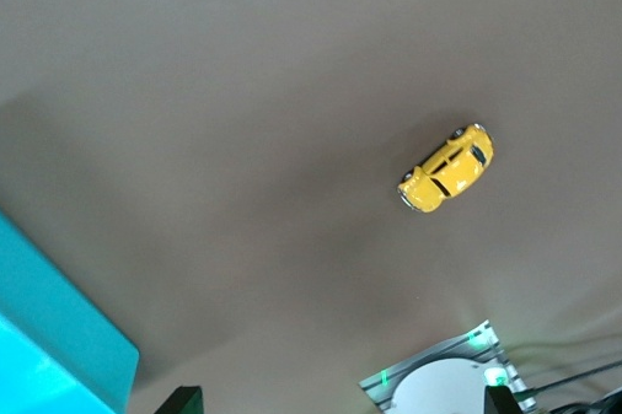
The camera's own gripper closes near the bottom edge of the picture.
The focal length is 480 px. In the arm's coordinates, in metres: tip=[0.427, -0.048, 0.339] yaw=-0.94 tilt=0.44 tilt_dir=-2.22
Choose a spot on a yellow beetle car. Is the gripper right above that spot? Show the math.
Yellow beetle car: at (460, 161)
Spot straight below the gripper: (314, 108)
Gap right in the image: about 0.141 m
Gap up in the image: about -0.053 m
Image right, in the arm's axes = (cos(yaw), sin(yaw)) = (cos(-0.94), sin(-0.94)) = (0.590, -0.808)
Image up, in the arm's axes = (-sin(yaw), cos(yaw)) = (0.808, 0.590)
Move = gap right * image right + gap up * image up = 0.141 * (0.590, -0.808) + (-0.053) * (0.808, 0.590) = (0.040, -0.145) m
Target = tip + move = (0.427, -0.048) + (0.040, -0.145) = (0.467, -0.193) m
Distance to move = sqrt(0.040^2 + (-0.145)^2) = 0.150 m
Lined up (within 0.02 m)? 0.150 >= 0.02, so no
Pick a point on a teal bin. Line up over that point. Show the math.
Teal bin: at (55, 364)
Spot straight below the gripper: (314, 108)
Gap right in the image: about -0.255 m
Gap up in the image: about -0.190 m
Image right, in the arm's axes = (cos(yaw), sin(yaw)) = (cos(-0.94), sin(-0.94)) = (0.590, -0.808)
Image up, in the arm's axes = (-sin(yaw), cos(yaw)) = (0.808, 0.590)
Move = gap right * image right + gap up * image up = -0.255 * (0.590, -0.808) + (-0.190) * (0.808, 0.590) = (-0.304, 0.094) m
Target = tip + move = (0.427, -0.048) + (-0.304, 0.094) = (0.123, 0.046) m
Distance to move = sqrt((-0.304)^2 + 0.094^2) = 0.318 m
Lined up already (within 0.02 m)? 0.318 >= 0.02, so no
